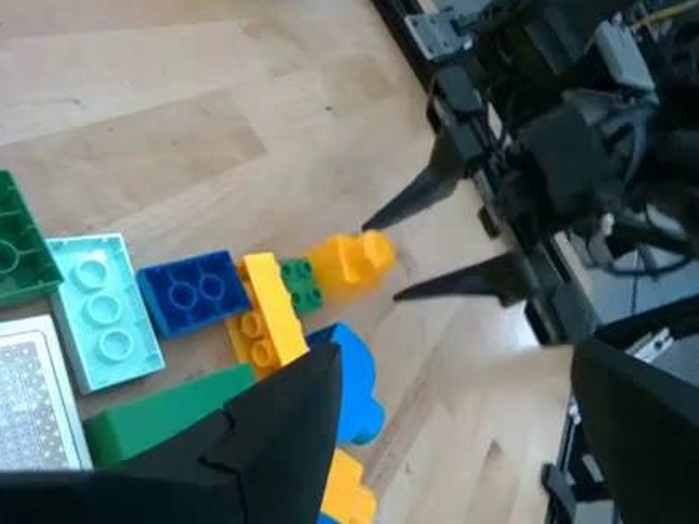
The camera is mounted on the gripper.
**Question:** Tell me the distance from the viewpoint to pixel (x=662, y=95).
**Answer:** Approximately 11.8 inches.

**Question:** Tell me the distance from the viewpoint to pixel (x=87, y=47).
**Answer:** Approximately 11.2 inches.

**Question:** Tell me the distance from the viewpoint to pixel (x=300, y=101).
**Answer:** Approximately 15.7 inches.

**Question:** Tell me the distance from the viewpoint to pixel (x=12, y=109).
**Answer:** Approximately 9.7 inches.

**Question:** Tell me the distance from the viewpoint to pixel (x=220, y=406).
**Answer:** Approximately 8.9 inches.

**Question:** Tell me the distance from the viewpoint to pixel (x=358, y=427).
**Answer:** Approximately 10.9 inches.

